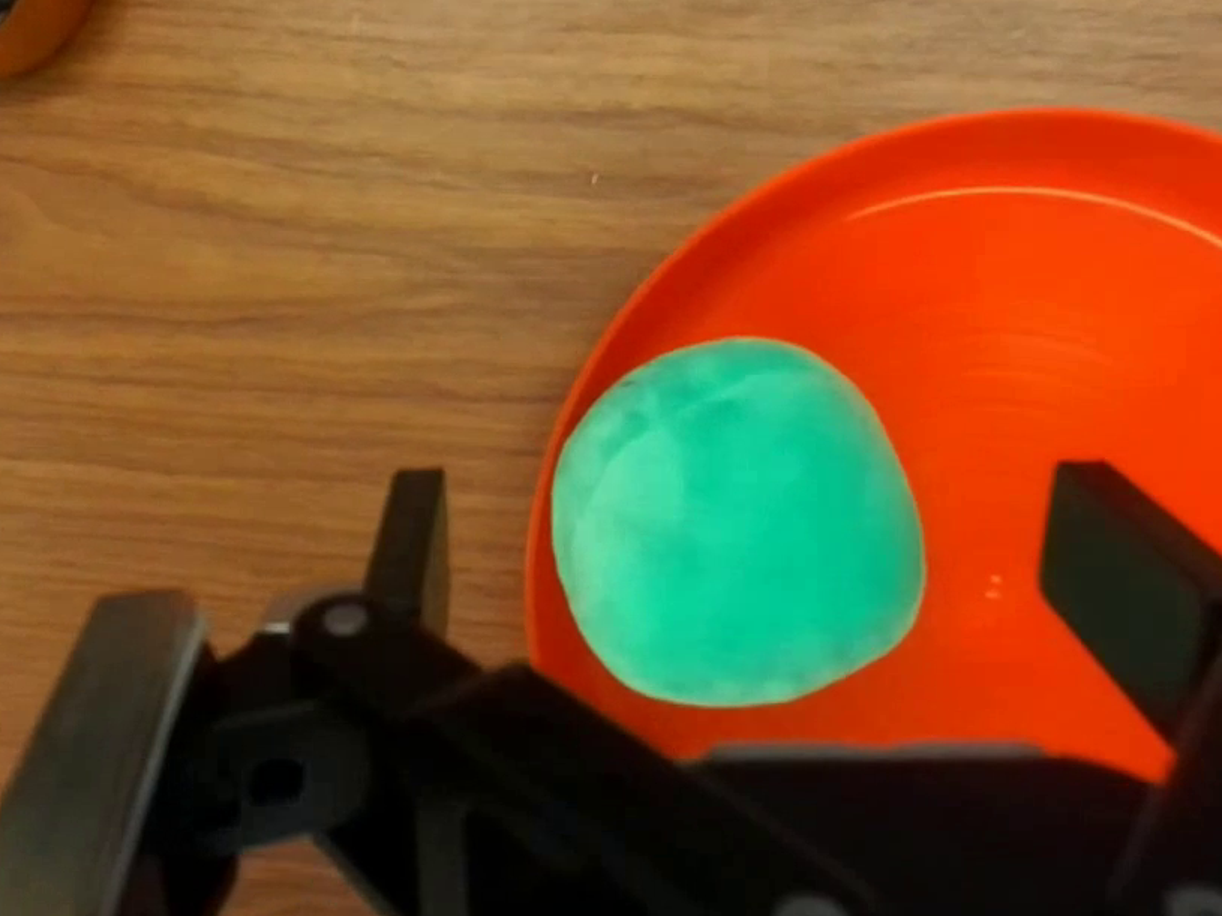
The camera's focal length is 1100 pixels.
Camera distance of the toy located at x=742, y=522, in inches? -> 7.5 inches.
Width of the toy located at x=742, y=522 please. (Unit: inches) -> 2.6 inches.
